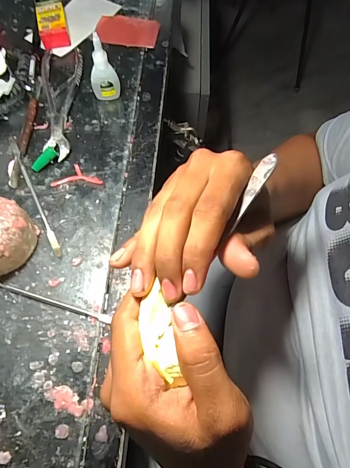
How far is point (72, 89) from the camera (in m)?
0.430
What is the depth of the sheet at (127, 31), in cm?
50.3
